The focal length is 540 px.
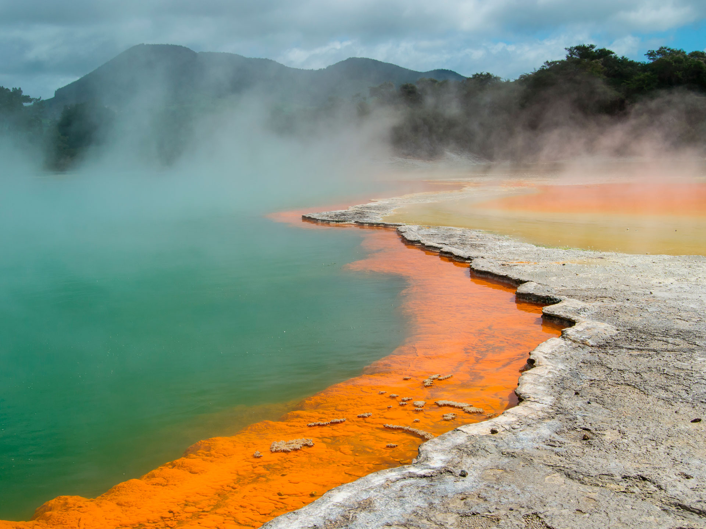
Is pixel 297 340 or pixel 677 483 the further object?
pixel 297 340

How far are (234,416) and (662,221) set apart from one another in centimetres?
793

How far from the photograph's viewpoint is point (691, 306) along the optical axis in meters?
3.79

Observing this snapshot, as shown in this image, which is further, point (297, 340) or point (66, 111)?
point (66, 111)

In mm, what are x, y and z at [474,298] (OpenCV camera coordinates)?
(1094, 307, 4914)

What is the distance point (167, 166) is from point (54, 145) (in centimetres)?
851

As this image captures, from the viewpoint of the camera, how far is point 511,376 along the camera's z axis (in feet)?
10.9

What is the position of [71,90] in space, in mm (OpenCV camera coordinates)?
(-31066, -19175, 60062)

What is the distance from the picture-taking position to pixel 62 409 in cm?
334

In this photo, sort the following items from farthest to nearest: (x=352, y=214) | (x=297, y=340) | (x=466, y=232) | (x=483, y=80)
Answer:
1. (x=483, y=80)
2. (x=352, y=214)
3. (x=466, y=232)
4. (x=297, y=340)

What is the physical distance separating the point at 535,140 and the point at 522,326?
27111mm

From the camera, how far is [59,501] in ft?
8.06

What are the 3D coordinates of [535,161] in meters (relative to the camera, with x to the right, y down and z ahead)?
(9.15, -5.16, 27.34)

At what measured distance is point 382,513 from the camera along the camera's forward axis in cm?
179

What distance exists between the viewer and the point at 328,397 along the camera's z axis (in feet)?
10.7

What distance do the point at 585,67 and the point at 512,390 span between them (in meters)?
30.1

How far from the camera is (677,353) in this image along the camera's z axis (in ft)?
9.85

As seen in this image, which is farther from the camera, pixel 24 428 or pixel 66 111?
pixel 66 111

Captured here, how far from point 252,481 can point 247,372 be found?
1396 mm

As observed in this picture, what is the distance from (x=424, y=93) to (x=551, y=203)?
2574cm

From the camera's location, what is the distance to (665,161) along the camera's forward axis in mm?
22094

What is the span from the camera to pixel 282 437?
278 cm

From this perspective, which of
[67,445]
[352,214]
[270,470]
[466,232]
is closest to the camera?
[270,470]
